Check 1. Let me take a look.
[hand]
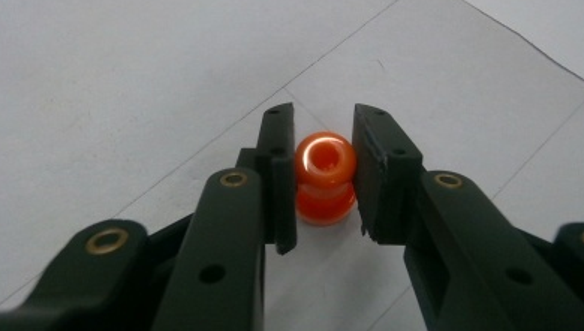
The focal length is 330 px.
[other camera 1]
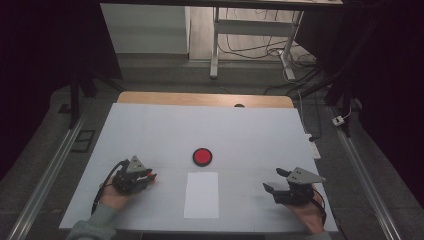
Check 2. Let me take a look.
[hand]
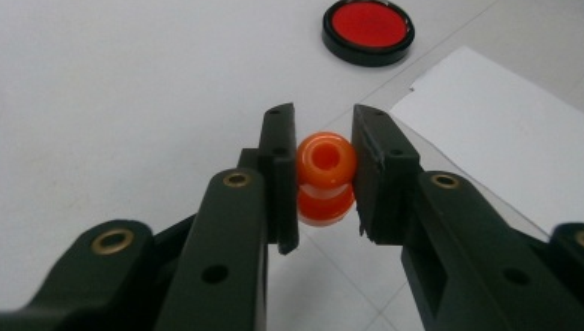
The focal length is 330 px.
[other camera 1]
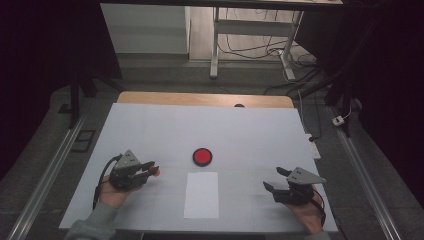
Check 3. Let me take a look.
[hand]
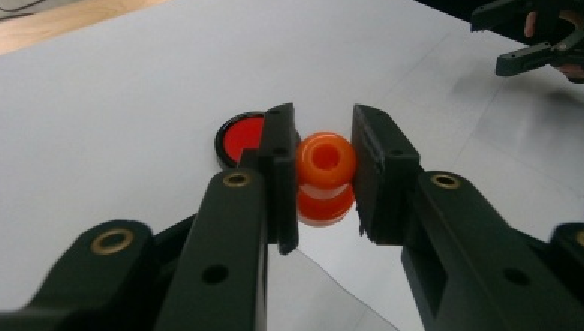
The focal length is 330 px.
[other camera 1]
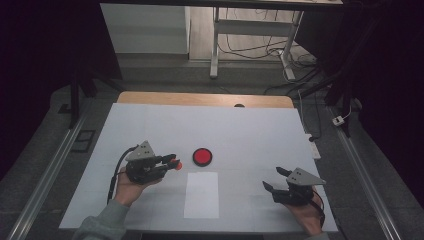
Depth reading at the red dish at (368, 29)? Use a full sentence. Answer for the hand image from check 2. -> The distance between the lens and the red dish at (368, 29) is 23.6 cm.
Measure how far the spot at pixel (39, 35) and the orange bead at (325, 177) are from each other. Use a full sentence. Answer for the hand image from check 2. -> Between the spot at pixel (39, 35) and the orange bead at (325, 177), the distance is 25.5 cm.
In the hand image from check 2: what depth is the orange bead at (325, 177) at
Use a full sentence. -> The camera is separated from the orange bead at (325, 177) by 10.1 cm.
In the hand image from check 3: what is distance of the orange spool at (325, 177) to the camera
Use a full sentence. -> The camera is separated from the orange spool at (325, 177) by 10.0 cm.
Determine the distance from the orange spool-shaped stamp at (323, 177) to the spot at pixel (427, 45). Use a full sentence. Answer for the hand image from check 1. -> The direct distance between the orange spool-shaped stamp at (323, 177) and the spot at pixel (427, 45) works out to 9.1 cm.
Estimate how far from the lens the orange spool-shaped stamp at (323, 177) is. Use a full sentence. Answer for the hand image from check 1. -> The z-distance from the camera to the orange spool-shaped stamp at (323, 177) is 10.0 cm.
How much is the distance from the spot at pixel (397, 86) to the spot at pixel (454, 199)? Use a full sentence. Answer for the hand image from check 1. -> Going straight from the spot at pixel (397, 86) to the spot at pixel (454, 199) covers 8.3 cm.
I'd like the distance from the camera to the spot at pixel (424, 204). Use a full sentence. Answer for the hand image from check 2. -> Looking through the camera, the spot at pixel (424, 204) is about 7.3 cm away.
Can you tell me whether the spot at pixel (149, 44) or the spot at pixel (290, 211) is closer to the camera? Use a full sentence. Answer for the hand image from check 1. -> Of the spot at pixel (149, 44) and the spot at pixel (290, 211), the shallower in depth is the spot at pixel (290, 211).
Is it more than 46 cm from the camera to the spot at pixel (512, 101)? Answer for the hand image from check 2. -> no
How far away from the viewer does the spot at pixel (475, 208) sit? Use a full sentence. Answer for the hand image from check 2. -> The camera is separated from the spot at pixel (475, 208) by 6.7 cm.
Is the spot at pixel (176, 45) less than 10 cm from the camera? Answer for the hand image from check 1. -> no
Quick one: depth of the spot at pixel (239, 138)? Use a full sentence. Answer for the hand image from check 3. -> The range from the camera to the spot at pixel (239, 138) is 26.1 cm.
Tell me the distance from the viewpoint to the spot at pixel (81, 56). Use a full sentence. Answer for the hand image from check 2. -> The z-distance from the camera to the spot at pixel (81, 56) is 22.8 cm.
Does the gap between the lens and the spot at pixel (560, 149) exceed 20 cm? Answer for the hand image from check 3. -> yes
